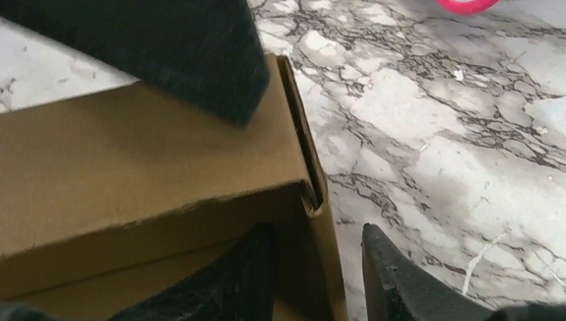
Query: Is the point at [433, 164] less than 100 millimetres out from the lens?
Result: no
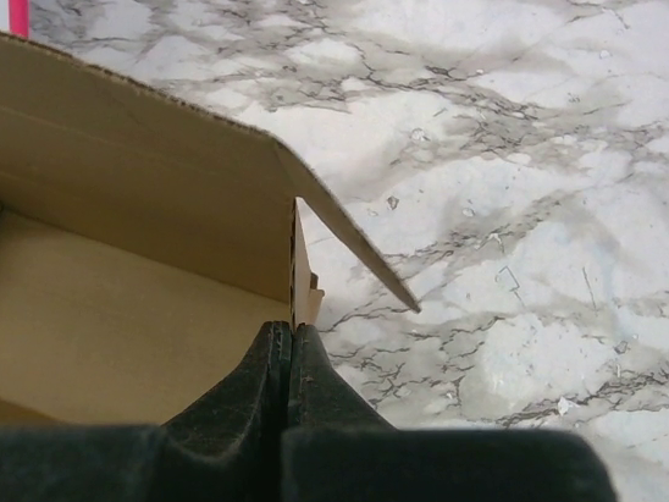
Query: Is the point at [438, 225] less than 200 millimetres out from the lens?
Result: no
